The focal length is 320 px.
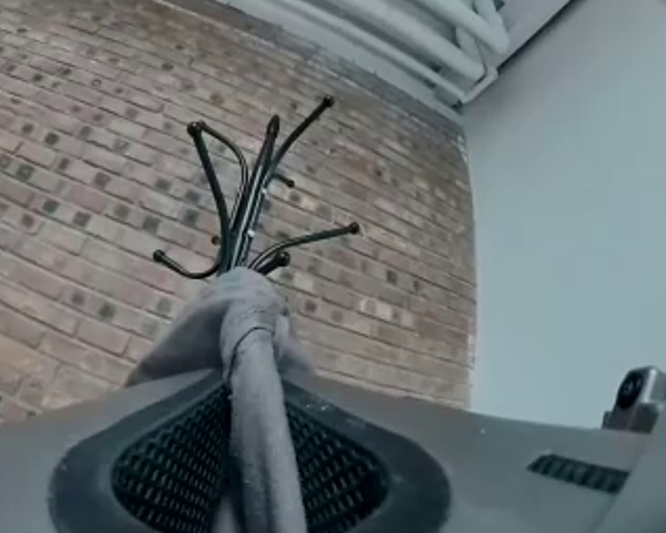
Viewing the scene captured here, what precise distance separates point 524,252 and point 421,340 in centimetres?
50.8

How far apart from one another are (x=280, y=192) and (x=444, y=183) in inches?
30.19

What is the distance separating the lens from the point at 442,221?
124.5 cm

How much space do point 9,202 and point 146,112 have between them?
45.4cm

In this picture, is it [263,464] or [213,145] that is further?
[213,145]

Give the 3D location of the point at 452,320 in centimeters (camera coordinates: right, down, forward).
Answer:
(41.4, 18.7, 113.6)

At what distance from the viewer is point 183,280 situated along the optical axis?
688 mm

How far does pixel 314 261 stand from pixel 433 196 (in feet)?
2.10

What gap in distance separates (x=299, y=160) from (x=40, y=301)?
0.81m

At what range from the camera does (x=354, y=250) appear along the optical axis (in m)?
0.98

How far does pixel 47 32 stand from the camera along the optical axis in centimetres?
58.0

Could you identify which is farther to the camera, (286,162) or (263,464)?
(286,162)

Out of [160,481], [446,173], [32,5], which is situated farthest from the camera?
[446,173]

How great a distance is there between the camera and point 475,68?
47.69 inches

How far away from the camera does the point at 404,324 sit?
1.01m

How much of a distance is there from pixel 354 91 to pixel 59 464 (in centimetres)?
139.9

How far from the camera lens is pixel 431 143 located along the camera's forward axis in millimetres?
1379

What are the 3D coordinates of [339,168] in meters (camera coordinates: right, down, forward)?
(0.029, -0.321, 1.039)

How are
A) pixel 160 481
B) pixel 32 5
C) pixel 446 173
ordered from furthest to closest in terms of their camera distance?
pixel 446 173, pixel 32 5, pixel 160 481

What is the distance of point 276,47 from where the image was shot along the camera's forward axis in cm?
106.9

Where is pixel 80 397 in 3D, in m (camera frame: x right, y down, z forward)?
(-0.498, 0.301, 0.514)

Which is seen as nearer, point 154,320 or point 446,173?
point 154,320

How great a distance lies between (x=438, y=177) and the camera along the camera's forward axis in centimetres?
131.9
